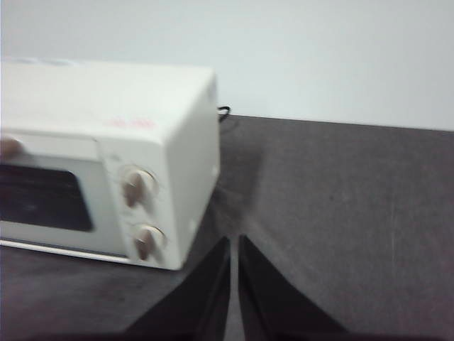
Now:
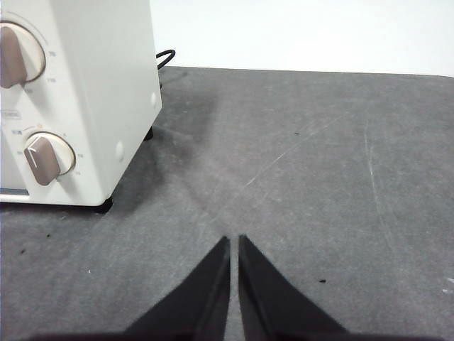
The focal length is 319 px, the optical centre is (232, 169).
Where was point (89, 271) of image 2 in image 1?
hidden
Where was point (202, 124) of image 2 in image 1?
[250, 183]
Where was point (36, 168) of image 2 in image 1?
[141, 250]
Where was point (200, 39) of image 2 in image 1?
[250, 93]
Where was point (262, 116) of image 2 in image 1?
[301, 177]
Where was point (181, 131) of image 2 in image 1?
[234, 190]
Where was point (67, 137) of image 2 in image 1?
[163, 230]
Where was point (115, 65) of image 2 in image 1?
[193, 168]
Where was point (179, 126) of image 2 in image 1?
[231, 185]
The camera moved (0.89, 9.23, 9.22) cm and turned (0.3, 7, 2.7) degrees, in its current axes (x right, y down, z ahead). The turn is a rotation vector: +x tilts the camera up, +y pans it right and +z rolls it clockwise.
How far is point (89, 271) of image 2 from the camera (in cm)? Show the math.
In image 1: hidden, so can't triangulate
Depth ≈ 24.8 cm
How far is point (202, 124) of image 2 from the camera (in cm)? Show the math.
In image 1: (250, 183)
Lens distortion: small
Without the rotation = (250, 183) rotated by (-0.3, -7, -2.7) degrees = (212, 185)
Parallax in y = 185 - 124 = 61 px
Pixels from centre = 185 - 169 = 16 px
Depth = (focal length * move down - pixels from centre * move ahead) / parallax = (319 * 9.23 - 16 * 9.22) / 61 = (2944.37 - 147.52) / 61 = 2796.85 / 61 = 45.9 cm
